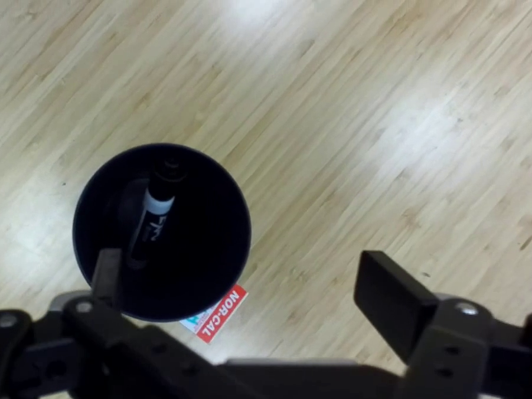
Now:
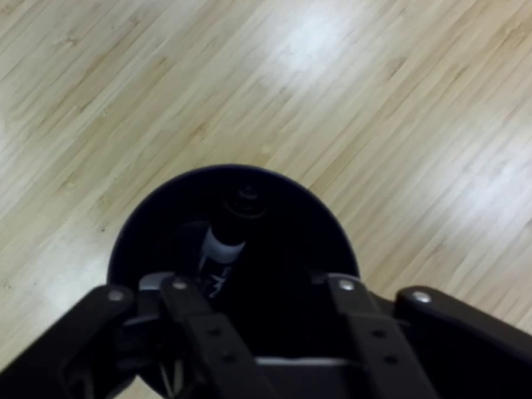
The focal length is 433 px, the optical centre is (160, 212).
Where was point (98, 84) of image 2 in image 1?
[57, 55]
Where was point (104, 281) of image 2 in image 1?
[66, 226]
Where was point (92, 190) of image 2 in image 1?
[54, 149]
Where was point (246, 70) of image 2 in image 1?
[184, 47]
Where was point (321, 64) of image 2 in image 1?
[246, 43]
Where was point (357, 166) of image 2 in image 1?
[272, 130]
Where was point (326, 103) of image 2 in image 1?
[250, 77]
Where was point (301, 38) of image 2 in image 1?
[231, 20]
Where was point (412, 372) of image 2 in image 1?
on the gripper
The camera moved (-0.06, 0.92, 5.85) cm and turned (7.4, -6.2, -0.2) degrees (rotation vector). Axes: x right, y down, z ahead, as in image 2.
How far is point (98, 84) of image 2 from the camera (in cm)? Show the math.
In image 1: (57, 55)
Lens distortion: small
Without the rotation = (57, 55) rotated by (-7.4, 6.2, 0.2) degrees = (109, 118)
Parallax in y = 118 - 84 = 34 px
Pixels from centre = 118 - 212 = -94 px
Depth = (focal length * move down - pixels from centre * move ahead) / parallax = (433 * 0.92 - (-94) * 5.85) / 34 = (398.36 - (-549.9)) / 34 = 948.26 / 34 = 27.9 cm
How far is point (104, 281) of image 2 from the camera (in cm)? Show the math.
In image 1: (66, 226)
Lens distortion: small
Without the rotation = (66, 226) rotated by (-7.4, 6.2, 0.2) degrees = (113, 282)
Parallax in x = 113 - 104 = 9 px, too small to triangulate
Depth: about 26.6 cm
